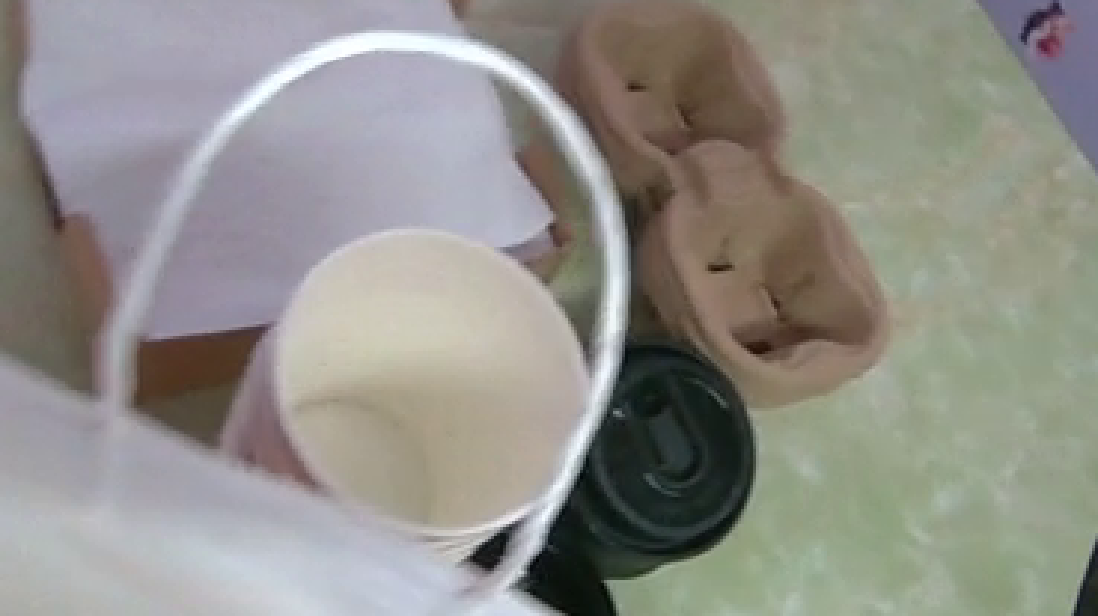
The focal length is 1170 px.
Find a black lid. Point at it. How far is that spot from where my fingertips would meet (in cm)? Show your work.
Where the fingertips would meet: at (507, 516), depth ≈ 9.5 cm
Black lid: at (662, 492), depth ≈ 45.6 cm
Ahead = object depth − fingertip depth = 45.6 − 9.5 = 36.1 cm
Right of the fingertips ≈ 6.5 cm
Down from the fingertips ≈ 10.4 cm
Distance = √(ahead² + right² + down²) = √(36.1² + 6.5² + 10.4²) = 38.1 cm
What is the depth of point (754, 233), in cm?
57.1
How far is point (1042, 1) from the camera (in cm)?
85.8
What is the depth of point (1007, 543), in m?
0.58
